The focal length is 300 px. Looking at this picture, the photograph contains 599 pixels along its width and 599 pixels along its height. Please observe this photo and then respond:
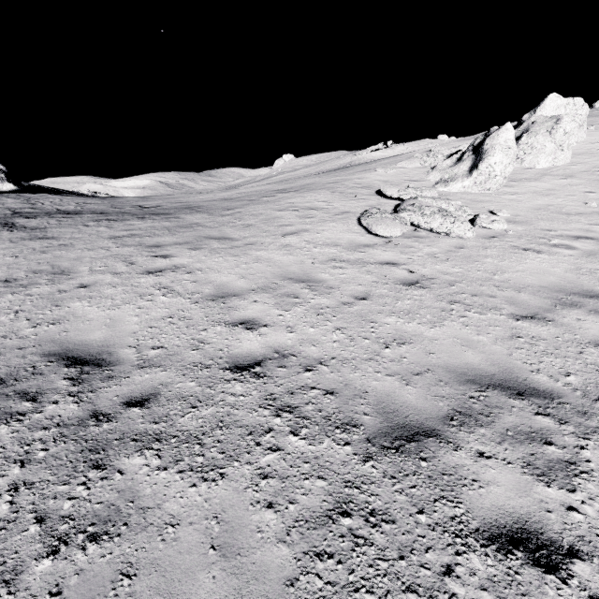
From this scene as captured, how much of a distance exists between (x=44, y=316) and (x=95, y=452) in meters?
3.67

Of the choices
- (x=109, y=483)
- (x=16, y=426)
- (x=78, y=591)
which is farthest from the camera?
(x=16, y=426)

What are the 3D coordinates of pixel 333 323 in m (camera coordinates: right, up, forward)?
(0.59, -0.41, 5.16)

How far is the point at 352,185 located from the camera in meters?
14.2

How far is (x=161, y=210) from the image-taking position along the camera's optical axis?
51.1ft

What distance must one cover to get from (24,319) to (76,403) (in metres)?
2.91

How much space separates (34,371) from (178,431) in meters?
2.53

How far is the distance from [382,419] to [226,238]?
7591mm

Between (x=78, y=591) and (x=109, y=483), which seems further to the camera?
(x=109, y=483)

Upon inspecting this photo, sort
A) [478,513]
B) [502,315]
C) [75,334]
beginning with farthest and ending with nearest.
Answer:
[502,315] > [75,334] > [478,513]

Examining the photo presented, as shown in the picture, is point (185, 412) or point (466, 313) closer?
point (185, 412)

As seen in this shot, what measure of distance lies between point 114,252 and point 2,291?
2.64 metres

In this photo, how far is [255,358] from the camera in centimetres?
437

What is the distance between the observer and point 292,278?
6.68 metres

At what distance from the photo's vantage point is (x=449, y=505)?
2.56 m

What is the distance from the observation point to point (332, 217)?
10500mm

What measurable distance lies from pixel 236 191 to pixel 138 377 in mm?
17450

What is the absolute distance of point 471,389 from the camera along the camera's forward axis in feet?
12.5

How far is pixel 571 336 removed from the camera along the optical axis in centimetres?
489

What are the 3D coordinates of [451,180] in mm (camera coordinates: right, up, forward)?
(6732, 5282, 13258)

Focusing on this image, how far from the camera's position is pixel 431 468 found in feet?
9.36

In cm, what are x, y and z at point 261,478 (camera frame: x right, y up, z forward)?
(-35, -165, 275)

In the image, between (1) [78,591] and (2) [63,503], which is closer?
(1) [78,591]
